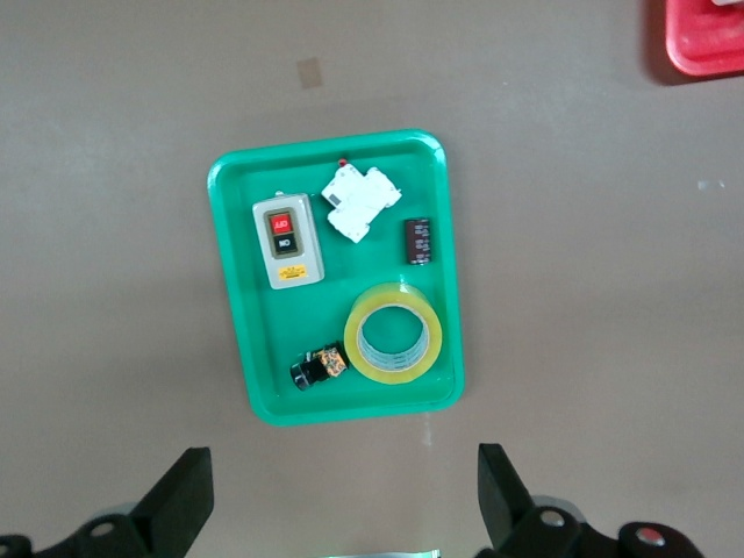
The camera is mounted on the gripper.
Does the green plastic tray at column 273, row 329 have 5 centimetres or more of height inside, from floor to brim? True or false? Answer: false
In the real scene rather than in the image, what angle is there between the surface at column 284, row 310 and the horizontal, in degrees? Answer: 1
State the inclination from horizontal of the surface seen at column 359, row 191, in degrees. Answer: 4
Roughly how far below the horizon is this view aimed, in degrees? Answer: 77
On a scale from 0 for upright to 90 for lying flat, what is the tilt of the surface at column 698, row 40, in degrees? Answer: 87
